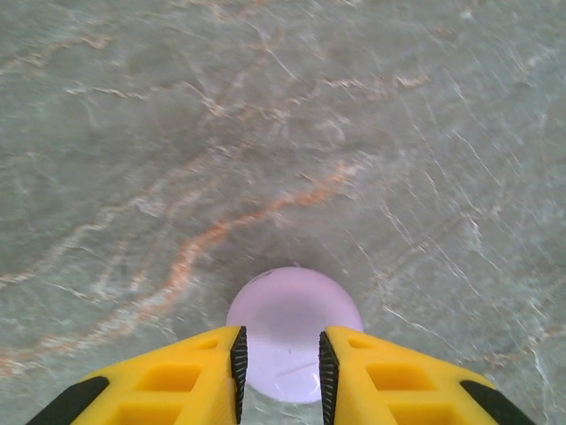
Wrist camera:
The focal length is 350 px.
Operator: Could you work out the distance between the spot at x=308, y=176 and the round lilac charging case at x=294, y=332?
Robot: 6.3 cm
Operator: Could you work out the distance between the spot at x=470, y=266 and the spot at x=463, y=189?
Robot: 3.4 cm
Operator: Could you work out the distance between the spot at x=251, y=56 and the spot at x=83, y=26?
Robot: 6.8 cm
Operator: Could you work out the distance between the spot at x=164, y=350 and the spot at x=110, y=273?
Robot: 7.4 cm
Operator: Which of the round lilac charging case at x=294, y=332 and the spot at x=463, y=189 is at the greater distance from the camera?
Robot: the spot at x=463, y=189
Operator: Work out how far the spot at x=308, y=176 is from the camera's viewpoint.
Robot: 14.6 cm
